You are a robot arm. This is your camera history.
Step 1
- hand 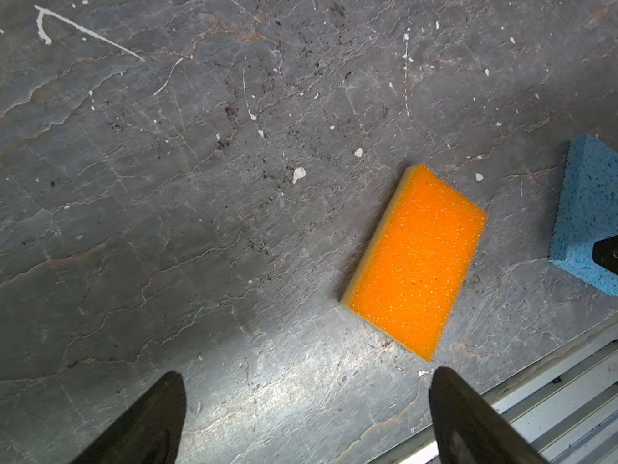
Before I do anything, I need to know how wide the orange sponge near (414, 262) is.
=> Measured across, the orange sponge near (414, 262) comes to 2.9 in.
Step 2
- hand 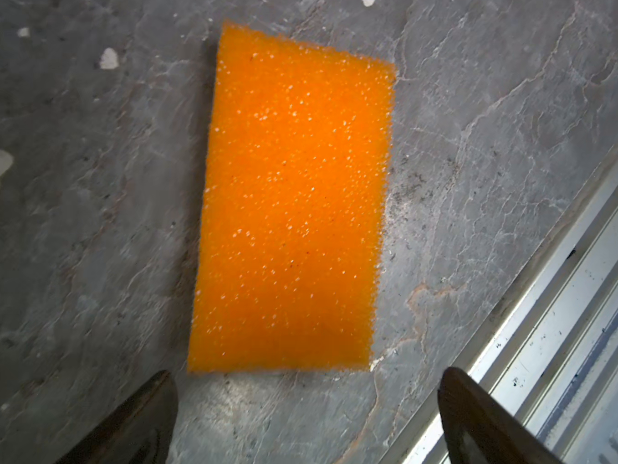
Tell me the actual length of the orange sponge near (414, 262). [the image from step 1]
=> The longest visible dimension of the orange sponge near (414, 262) is 4.4 in.
